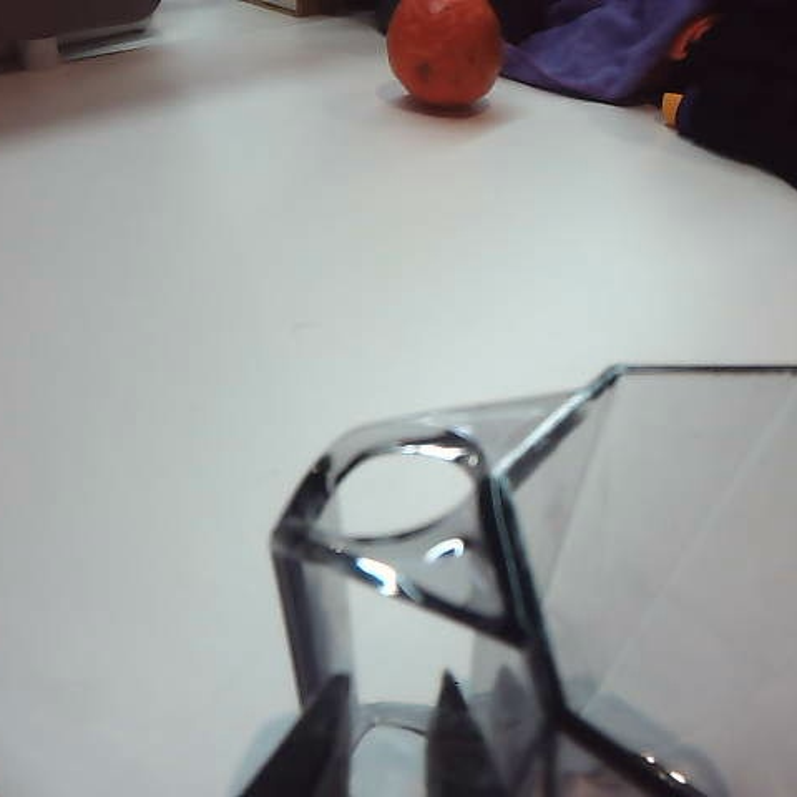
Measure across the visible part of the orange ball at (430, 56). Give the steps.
Actual size ≈ 7.6 cm
Opposite edges: (387, 56), (502, 56)
Size in pixels = 502 − 387 = 115 px
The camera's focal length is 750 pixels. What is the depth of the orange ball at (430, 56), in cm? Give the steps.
Depth = focal length × actual size ÷ size in pixels = 750 × 7.6 ÷ 115 = 49.6 cm
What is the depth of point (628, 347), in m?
0.310
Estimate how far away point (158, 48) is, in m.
0.569
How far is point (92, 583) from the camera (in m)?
0.194
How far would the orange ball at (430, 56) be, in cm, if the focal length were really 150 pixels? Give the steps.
Depth = focal length × actual size ÷ size in pixels = 150 × 7.6 ÷ 115 = 9.9 cm
